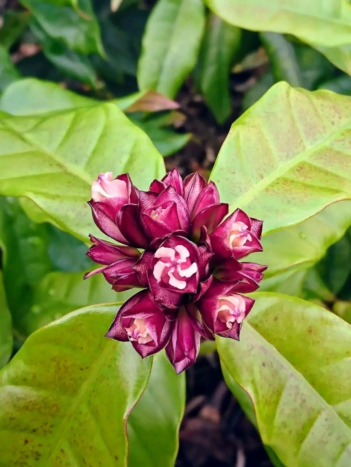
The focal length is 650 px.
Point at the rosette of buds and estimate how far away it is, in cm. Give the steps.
Location: (174, 262)
Edges: (127, 174), (210, 339)
Apparent span = √((210 - 127)² + (339 - 174)²) = 185 px
True span ≈ 8.2 cm
Depth = focal length · true span / apparent span = 650 · 8.2 / 185 = 28.8 cm
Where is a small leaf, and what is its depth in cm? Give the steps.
Location: (218, 65)
Edges: (217, 121), (219, 18)
Apparent span = √((219 - 217)² + (121 - 18)²) = 103 px
True span ≈ 8.4 cm
Depth = focal length · true span / apparent span = 650 · 8.4 / 103 = 53.0 cm
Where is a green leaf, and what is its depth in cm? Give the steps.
Location: (67, 297)
Edges: (23, 317), (134, 289)
Apparent span = √((134 - 23)² + (317 - 289)²) = 114 px
True span ≈ 7.2 cm
Depth = focal length · true span / apparent span = 650 · 7.2 / 114 = 41.1 cm
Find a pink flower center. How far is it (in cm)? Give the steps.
Location: (174, 266)
Edges: (160, 247), (186, 286)
Apparent span = √((186 - 160)² + (286 - 247)²) = 47 px
True span ≈ 1.9 cm
Depth = focal length · true span / apparent span = 650 · 1.9 / 47 = 26.3 cm
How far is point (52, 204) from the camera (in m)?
0.332
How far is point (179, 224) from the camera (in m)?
0.293
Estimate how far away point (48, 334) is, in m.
0.320
